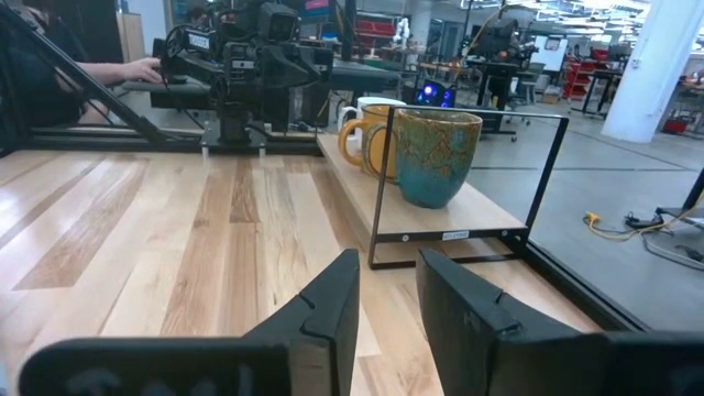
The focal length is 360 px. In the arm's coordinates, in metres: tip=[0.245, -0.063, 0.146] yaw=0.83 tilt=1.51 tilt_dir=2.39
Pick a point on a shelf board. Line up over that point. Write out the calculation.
Shelf board: pixel (473, 213)
Spot straight below the gripper: below the image
Gap right in the image ≈ 0.165 m
Gap up in the image ≈ 0.320 m
Image right, in the arm's axes = (cos(yaw), sin(yaw)) = (cos(0.83), sin(0.83)) = (0.675, 0.738)
Image up, in the arm's axes = (-sin(yaw), cos(yaw)) = (-0.738, 0.675)
Move = gap right * image right + gap up * image up = 0.165 * (0.675, 0.738) + 0.320 * (-0.738, 0.675) = (-0.125, 0.338) m
Goal = tip + move = (0.245, -0.063) + (-0.125, 0.338) = (0.120, 0.275) m
Length of the move = sqrt((-0.125)^2 + 0.338^2) = 0.360 m
Lined up to begin with (within 0.02 m)? 0.360 >= 0.02, so no
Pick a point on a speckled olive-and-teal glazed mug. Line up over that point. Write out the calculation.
Speckled olive-and-teal glazed mug: pixel (436, 133)
Spot straight below the gripper: below the image
Gap right in the image ≈ 0.088 m
Gap up in the image ≈ 0.308 m
Image right, in the arm's axes = (cos(yaw), sin(yaw)) = (cos(0.83), sin(0.83)) = (0.675, 0.738)
Image up, in the arm's axes = (-sin(yaw), cos(yaw)) = (-0.738, 0.675)
Move = gap right * image right + gap up * image up = 0.088 * (0.675, 0.738) + 0.308 * (-0.738, 0.675) = (-0.168, 0.273) m
Goal = tip + move = (0.245, -0.063) + (-0.168, 0.273) = (0.077, 0.210) m
Length of the move = sqrt((-0.168)^2 + 0.273^2) = 0.321 m
Lined up to begin with (within 0.02 m)? 0.321 >= 0.02, so no
